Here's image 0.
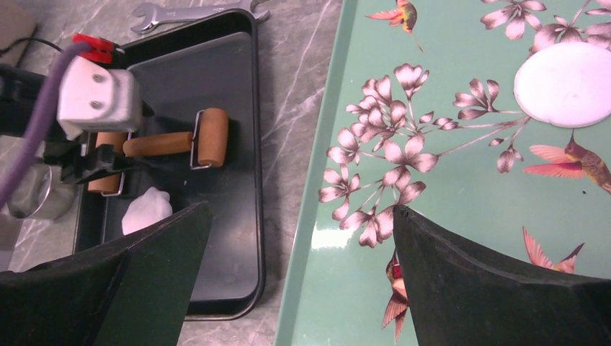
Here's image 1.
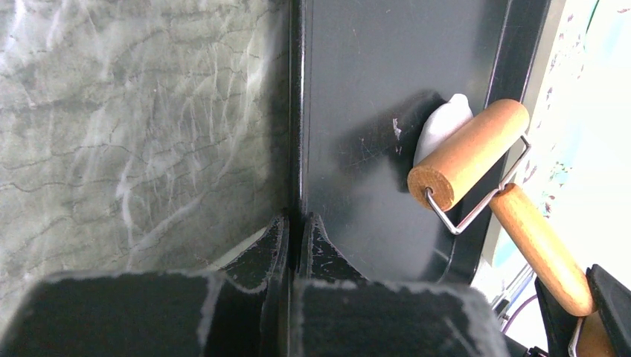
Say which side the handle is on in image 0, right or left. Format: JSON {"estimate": "left"}
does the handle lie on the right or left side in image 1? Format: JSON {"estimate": "right"}
